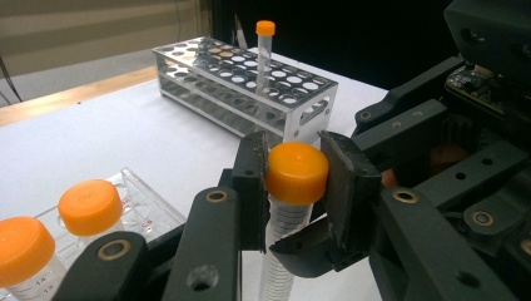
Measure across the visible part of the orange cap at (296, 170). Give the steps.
Real size ≈ 2.0 cm
Edges: (293, 203), (300, 143)
Size in the image = √((300 - 293)² + (203 - 143)²) = 60 px
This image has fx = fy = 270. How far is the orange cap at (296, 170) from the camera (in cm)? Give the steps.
Depth = focal length × real size / size in the image = 270 × 2.0 / 60 = 9.0 cm
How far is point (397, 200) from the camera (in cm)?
6.6
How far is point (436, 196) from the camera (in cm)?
8.8
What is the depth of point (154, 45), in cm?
161.3
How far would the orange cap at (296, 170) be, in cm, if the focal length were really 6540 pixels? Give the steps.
Depth = focal length × real size / size in the image = 6540 × 2.0 / 60 = 218.0 cm
